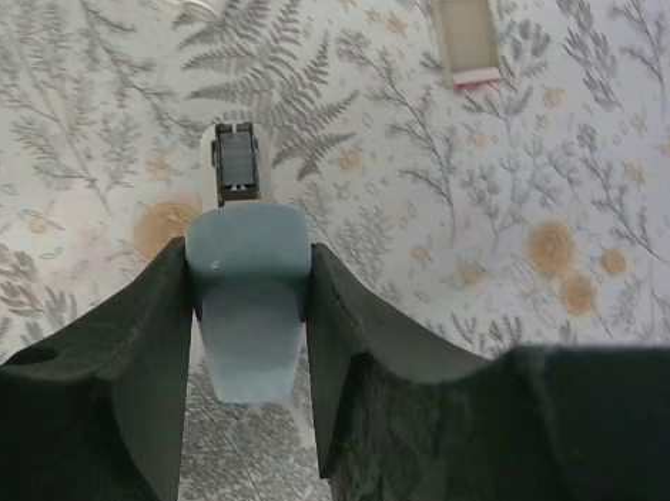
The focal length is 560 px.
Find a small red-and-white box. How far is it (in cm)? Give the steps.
Pixel: (462, 9)
Endpoints: (438, 38), (493, 29)
Size in the image = √((493 - 438)² + (38 - 29)²) = 56 px
Physical size ≈ 3.9 cm
Distance = focal length · physical size / size in the image = 560 · 3.9 / 56 = 39.0 cm
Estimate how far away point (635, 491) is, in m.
0.029
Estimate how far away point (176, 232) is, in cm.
33.7
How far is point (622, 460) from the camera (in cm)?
3.0
